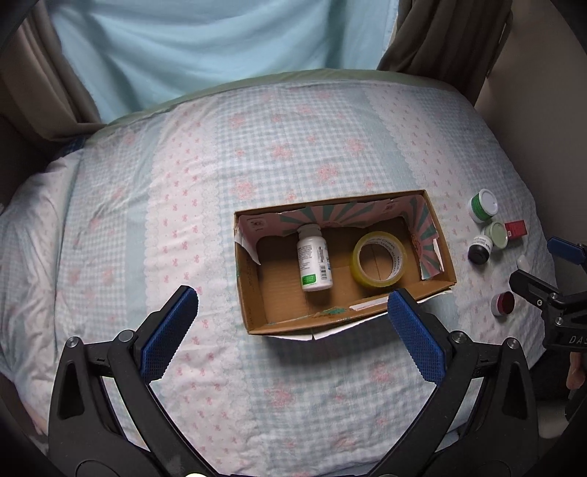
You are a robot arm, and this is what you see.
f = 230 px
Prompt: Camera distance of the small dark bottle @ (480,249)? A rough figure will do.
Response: approx. 35 cm

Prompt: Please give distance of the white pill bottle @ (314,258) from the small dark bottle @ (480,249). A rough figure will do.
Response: approx. 35 cm

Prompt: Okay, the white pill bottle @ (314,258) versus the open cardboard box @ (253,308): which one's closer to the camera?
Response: the open cardboard box

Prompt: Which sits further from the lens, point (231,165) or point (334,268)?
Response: point (231,165)

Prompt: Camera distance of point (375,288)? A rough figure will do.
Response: approx. 34 cm

